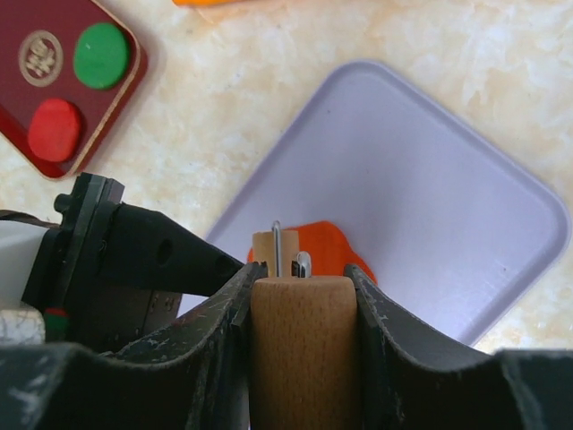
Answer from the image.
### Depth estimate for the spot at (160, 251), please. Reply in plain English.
Around 11.9 cm.

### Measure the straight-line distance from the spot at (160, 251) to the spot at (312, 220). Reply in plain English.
Approximately 21.8 cm.

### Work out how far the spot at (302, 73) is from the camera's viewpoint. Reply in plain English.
Depth: 33.0 cm.

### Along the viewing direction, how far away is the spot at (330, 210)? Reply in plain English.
The depth is 32.3 cm.

